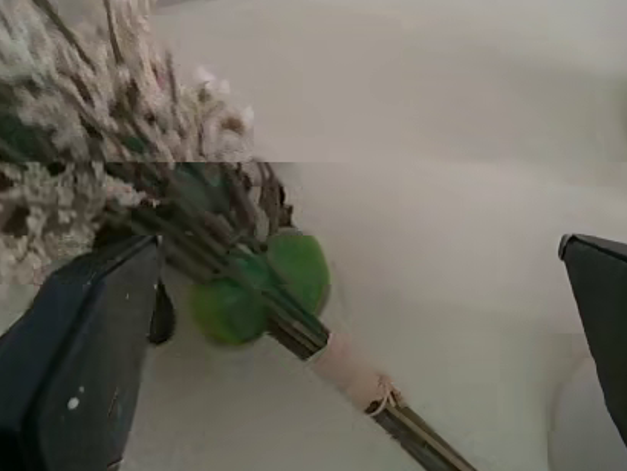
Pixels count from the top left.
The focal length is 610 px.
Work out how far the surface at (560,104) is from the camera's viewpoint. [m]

roughly 0.285 metres

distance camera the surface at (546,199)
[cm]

roughly 25.8 centimetres

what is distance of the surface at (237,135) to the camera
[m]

roughly 0.199 metres

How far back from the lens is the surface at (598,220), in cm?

roughly 25.8 centimetres

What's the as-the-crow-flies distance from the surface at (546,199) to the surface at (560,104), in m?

roughly 0.057 metres

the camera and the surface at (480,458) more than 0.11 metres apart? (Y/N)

Y

